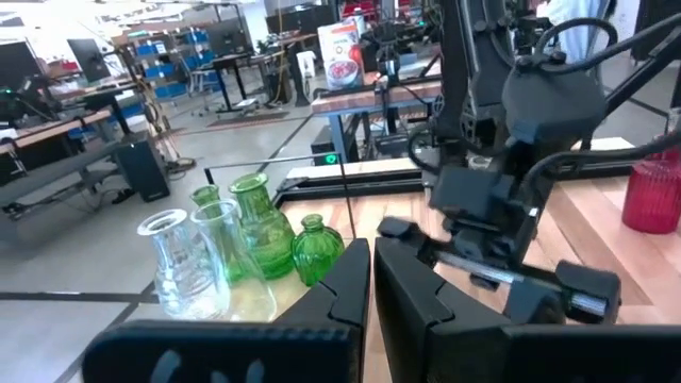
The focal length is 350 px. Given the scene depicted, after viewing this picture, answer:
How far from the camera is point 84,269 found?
2.396 meters

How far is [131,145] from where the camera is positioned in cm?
320.4

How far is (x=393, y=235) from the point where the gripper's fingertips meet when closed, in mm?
203

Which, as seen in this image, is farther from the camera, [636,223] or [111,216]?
[111,216]

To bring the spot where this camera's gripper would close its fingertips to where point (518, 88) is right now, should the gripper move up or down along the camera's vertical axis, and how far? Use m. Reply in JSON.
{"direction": "up", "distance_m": 0.098}

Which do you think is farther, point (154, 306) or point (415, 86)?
point (154, 306)

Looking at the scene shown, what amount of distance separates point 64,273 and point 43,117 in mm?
1665

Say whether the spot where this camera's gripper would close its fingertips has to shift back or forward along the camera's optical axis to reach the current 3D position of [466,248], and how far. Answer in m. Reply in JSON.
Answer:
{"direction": "forward", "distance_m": 0.165}

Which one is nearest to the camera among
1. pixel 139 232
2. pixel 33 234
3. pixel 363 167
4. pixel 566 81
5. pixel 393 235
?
pixel 566 81

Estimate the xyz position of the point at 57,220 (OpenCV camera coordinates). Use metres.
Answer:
(-2.746, 0.249, 3.286)

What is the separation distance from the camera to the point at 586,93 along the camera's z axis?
23.7 centimetres

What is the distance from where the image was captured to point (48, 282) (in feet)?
7.653

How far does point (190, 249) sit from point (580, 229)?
1.751ft

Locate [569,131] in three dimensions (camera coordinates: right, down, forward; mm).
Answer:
(156, -44, 235)

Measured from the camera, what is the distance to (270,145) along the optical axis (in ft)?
13.301

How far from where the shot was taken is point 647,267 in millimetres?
420

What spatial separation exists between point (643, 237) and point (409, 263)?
21.68 inches

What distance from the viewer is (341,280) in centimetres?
7.5

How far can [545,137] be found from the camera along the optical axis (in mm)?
239

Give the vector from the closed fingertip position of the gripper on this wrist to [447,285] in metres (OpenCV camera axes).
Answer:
(0.012, 0.000, -0.037)

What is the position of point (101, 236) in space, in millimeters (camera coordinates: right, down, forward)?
(-1993, 345, 2821)

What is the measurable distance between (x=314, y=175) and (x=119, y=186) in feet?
12.258

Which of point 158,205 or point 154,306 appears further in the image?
point 158,205

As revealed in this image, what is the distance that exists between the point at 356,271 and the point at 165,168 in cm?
421.8

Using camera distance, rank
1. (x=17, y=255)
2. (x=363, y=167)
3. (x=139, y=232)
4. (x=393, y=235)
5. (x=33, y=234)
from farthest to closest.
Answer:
(x=33, y=234), (x=17, y=255), (x=363, y=167), (x=139, y=232), (x=393, y=235)

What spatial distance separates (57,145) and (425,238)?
4046 millimetres

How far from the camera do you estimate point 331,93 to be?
1904mm
